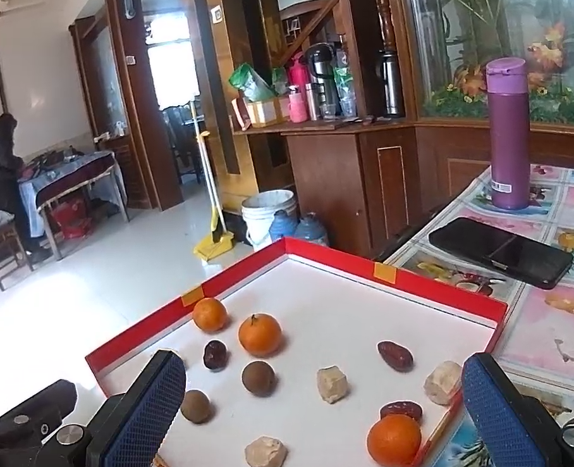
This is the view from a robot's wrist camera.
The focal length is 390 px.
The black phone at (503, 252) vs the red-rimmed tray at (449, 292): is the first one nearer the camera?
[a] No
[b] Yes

[a] No

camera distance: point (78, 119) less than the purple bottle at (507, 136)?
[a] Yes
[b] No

[b] No

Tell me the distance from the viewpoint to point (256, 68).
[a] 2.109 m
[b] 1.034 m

[a] 2.109 m

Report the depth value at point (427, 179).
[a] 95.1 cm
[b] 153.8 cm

[b] 153.8 cm

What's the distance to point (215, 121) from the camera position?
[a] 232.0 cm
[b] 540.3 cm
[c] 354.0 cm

[a] 232.0 cm

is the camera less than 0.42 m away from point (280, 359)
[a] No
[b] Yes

[b] Yes

